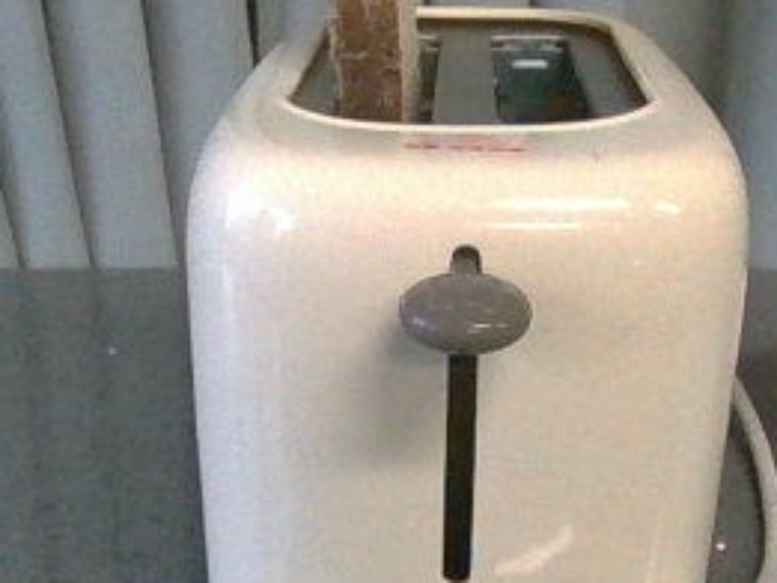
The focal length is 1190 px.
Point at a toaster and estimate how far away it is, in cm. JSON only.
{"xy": [468, 310], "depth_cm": 21.6}
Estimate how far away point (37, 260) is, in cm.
64.7
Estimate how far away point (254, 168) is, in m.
0.244
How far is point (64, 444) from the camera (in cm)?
47.4
